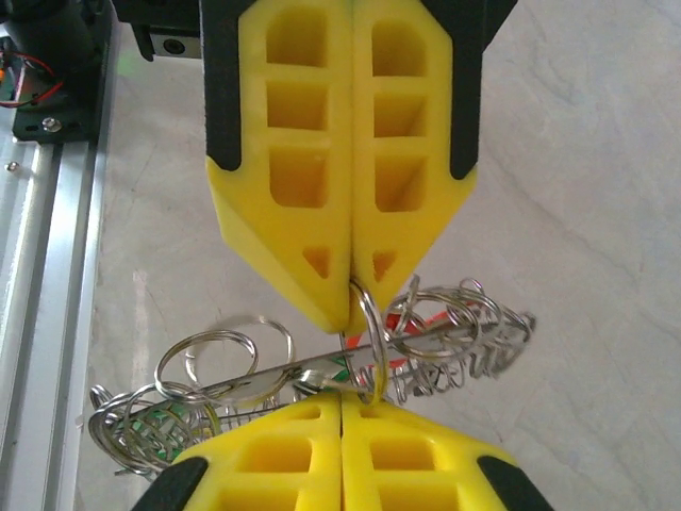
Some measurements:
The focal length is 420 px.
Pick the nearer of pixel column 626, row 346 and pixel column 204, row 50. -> Pixel column 204, row 50 is closest.
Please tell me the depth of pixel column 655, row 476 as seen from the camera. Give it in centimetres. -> The camera is 28.5 cm from pixel column 655, row 476.
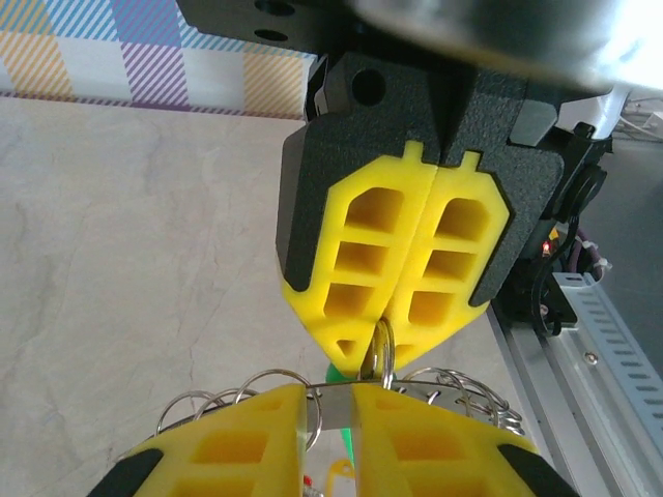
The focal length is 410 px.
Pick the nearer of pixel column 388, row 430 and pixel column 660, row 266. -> Pixel column 388, row 430 is closest.
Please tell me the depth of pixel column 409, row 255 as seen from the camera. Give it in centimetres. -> The camera is 8.7 cm from pixel column 409, row 255.
